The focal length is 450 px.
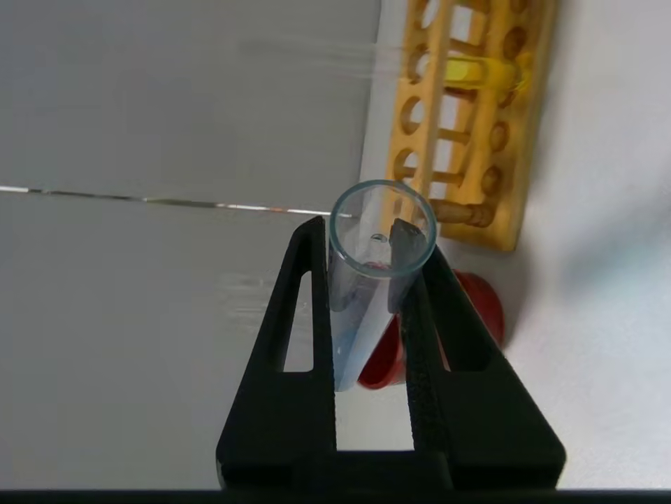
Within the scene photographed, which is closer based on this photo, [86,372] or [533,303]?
[533,303]

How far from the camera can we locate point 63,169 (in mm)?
365

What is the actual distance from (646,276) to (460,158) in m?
0.143

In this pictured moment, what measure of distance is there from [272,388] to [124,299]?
37.4 cm

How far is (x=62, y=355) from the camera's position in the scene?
39.2 centimetres

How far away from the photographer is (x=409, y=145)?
263 millimetres

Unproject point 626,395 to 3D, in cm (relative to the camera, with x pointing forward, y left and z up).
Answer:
(23.8, -15.1, -7.5)

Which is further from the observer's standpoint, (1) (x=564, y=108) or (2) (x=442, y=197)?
(2) (x=442, y=197)

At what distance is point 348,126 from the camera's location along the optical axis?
470 mm

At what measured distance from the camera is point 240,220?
1.437 feet

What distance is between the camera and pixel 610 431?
24.4 centimetres

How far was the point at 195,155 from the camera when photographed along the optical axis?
0.407m

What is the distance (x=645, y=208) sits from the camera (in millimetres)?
232

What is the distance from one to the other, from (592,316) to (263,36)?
35.2 cm

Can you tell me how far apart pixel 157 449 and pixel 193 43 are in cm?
39.1

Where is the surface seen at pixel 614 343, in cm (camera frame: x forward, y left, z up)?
(24.3, -14.8, -4.8)

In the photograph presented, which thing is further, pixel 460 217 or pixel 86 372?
pixel 86 372
